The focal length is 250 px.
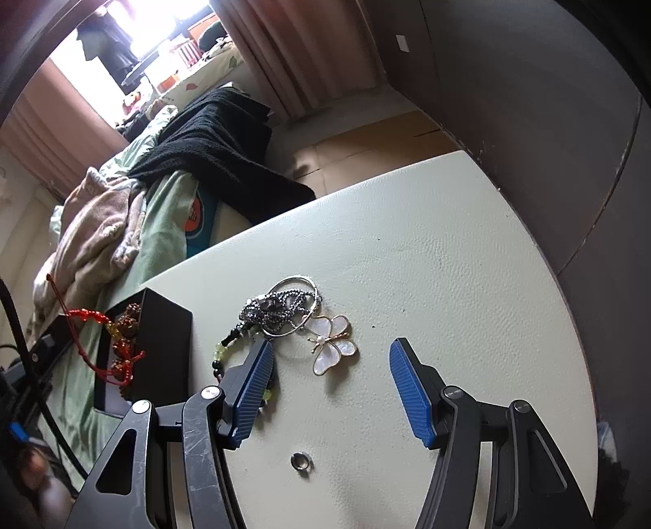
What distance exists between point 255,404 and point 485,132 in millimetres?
834

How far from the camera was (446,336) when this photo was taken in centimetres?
12.9

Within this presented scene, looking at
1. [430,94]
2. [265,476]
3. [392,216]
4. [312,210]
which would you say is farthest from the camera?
[430,94]

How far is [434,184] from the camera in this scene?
0.18m

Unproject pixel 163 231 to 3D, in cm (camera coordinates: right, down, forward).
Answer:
(-30.8, -9.1, 38.6)

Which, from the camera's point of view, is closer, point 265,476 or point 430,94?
point 265,476

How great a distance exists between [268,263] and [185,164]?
0.48 metres

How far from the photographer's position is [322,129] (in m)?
1.11

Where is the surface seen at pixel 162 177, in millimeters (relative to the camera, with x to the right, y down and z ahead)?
(-406, -252, 476)

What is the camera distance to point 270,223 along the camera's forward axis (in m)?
0.23

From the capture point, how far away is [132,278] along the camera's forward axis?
32.7 centimetres

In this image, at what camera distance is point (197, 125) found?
1.926ft

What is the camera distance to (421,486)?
94 millimetres

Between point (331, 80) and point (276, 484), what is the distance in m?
1.55

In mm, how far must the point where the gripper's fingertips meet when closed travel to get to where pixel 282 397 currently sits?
55

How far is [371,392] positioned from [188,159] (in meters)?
0.63

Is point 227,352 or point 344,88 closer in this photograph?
point 227,352

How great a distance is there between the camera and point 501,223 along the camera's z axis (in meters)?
0.14

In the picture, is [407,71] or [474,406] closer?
[474,406]

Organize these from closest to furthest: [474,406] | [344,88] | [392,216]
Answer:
[474,406] → [392,216] → [344,88]

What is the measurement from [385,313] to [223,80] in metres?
1.57

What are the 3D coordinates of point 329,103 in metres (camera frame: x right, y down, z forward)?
(0.004, -1.019, 1.192)

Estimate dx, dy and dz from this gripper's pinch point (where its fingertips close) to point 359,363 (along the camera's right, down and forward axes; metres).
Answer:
(0.017, 0.013, 0.013)

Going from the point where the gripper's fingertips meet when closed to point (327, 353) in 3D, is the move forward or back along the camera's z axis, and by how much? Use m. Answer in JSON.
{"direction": "forward", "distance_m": 0.023}

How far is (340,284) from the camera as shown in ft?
0.56

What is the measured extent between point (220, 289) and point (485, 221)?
0.735 feet

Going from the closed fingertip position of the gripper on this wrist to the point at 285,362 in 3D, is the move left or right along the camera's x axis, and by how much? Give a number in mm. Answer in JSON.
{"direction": "left", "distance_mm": 30}
